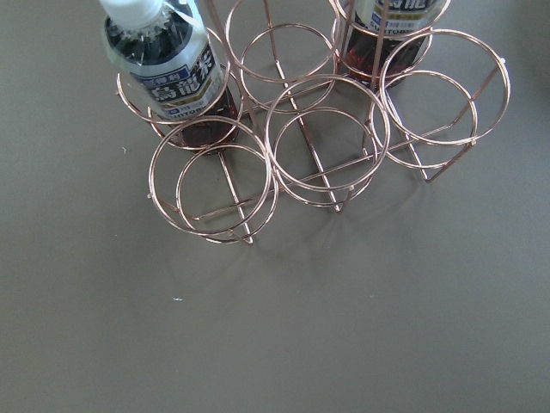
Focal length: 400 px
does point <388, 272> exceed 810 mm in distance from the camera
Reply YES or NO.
NO
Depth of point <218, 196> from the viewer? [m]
Approximately 0.398 m.
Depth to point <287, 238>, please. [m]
I'd say 0.385 m.
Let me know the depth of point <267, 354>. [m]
Estimated at 0.367 m.
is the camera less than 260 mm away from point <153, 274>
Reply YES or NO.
NO
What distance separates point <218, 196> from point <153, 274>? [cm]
Approximately 9.8 cm.
